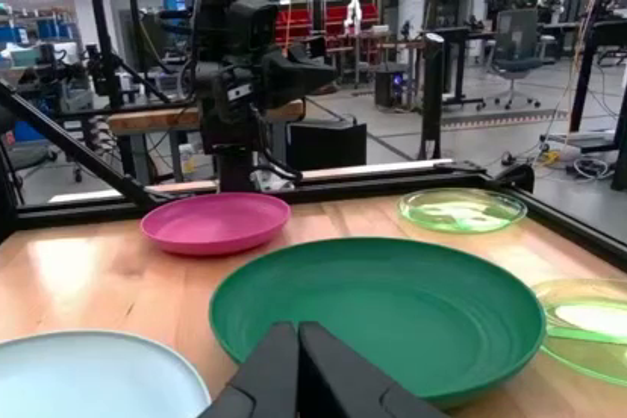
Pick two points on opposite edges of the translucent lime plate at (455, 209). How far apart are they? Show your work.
Actual span ≈ 15.4 cm
Opposite edges: (400, 210), (526, 210)
Apparent span = 526 − 400 = 126 px
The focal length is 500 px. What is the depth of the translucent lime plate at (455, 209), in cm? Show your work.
Depth = focal length × actual span ÷ apparent span = 500 × 15.4 ÷ 126 = 61.1 cm
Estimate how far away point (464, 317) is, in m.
0.407
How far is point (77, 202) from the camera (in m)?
0.782
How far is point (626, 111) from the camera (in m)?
3.364
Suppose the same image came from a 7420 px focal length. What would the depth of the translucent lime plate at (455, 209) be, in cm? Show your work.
Depth = focal length × actual span ÷ apparent span = 7420 × 15.4 ÷ 126 = 906.9 cm
